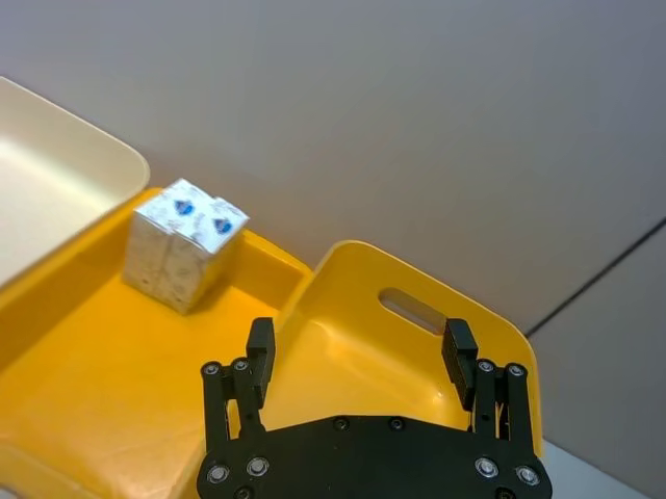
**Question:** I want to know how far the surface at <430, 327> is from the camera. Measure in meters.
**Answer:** Roughly 0.411 m

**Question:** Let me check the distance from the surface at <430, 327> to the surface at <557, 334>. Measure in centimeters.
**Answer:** Roughly 11.4 cm

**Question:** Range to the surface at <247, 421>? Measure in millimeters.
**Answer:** Roughly 130 mm

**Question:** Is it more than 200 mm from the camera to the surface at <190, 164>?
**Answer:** Yes

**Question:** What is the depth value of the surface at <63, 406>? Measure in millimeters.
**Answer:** Roughly 302 mm

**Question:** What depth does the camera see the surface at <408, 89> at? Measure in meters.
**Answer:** Roughly 0.289 m

